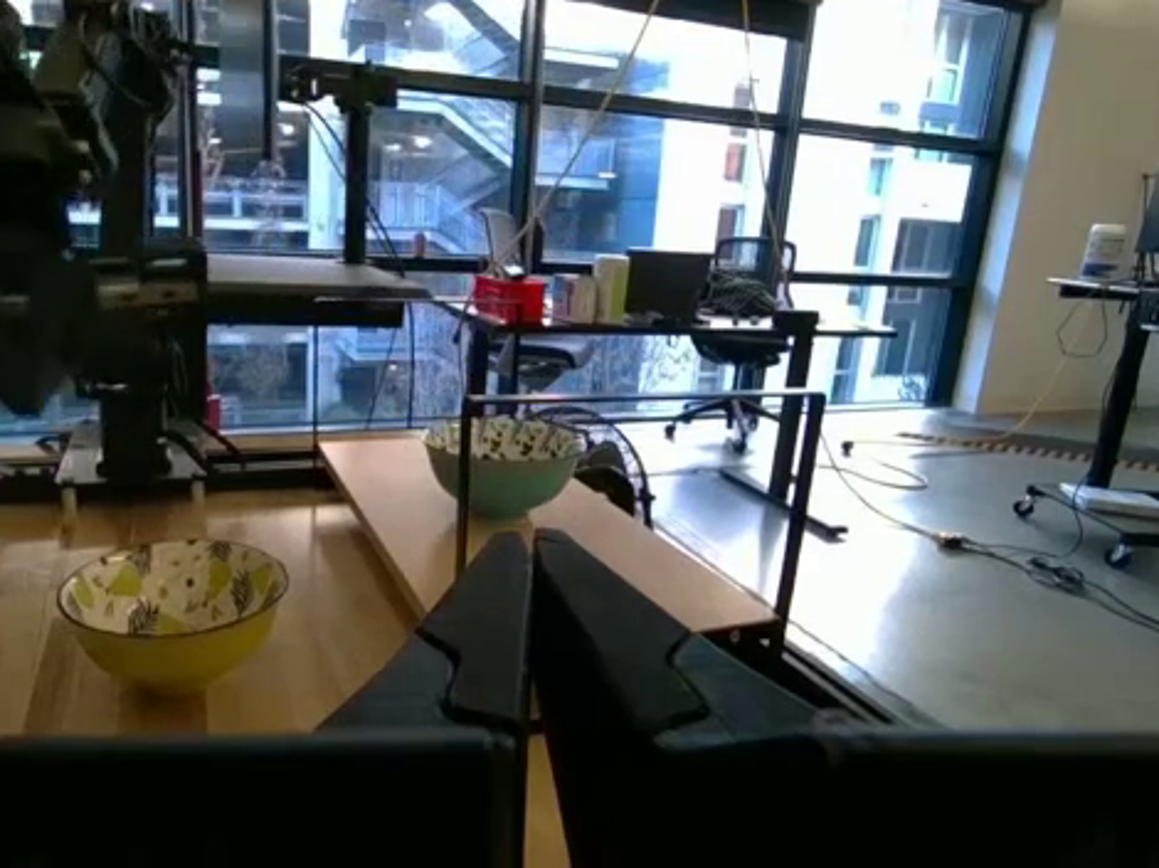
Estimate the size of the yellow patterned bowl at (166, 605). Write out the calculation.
Actual size ≈ 11.1 cm
Edges: (67, 616), (272, 616)
Apparent size = 272 - 67 = 205 px
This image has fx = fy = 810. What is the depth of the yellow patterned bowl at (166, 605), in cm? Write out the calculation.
Depth = focal length · actual size / apparent size = 810 · 11.1 / 205 = 43.9 cm
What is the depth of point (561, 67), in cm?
347.0
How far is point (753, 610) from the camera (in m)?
0.46
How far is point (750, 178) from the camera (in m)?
3.86
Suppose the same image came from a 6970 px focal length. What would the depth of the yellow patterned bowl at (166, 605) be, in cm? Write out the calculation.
Depth = focal length · actual size / apparent size = 6970 · 11.1 / 205 = 377.4 cm
